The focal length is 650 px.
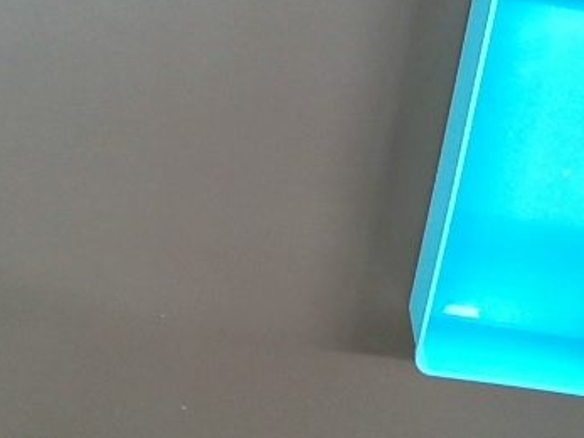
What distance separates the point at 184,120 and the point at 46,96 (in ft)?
0.400

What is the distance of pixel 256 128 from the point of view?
22.40 inches

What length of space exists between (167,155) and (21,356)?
0.247 metres

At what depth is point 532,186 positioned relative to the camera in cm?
57.3

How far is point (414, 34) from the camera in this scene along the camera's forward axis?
54.8 cm

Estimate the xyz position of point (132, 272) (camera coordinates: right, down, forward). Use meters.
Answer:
(-0.148, 0.049, 0.602)

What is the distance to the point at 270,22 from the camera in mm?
548

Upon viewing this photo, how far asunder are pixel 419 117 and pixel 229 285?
0.229 metres

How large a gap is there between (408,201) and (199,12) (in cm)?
24.2

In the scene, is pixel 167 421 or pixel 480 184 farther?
pixel 167 421

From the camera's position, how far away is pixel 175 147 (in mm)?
574

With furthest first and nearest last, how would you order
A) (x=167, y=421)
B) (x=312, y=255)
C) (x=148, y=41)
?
1. (x=167, y=421)
2. (x=312, y=255)
3. (x=148, y=41)

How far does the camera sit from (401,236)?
590mm

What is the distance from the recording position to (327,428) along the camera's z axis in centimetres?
63.8

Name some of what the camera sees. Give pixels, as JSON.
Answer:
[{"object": "turquoise bin", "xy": [448, 223]}]

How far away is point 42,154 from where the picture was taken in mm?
578

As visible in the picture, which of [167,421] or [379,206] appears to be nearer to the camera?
[379,206]

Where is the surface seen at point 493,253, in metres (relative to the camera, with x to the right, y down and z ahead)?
(0.182, 0.031, 0.588)
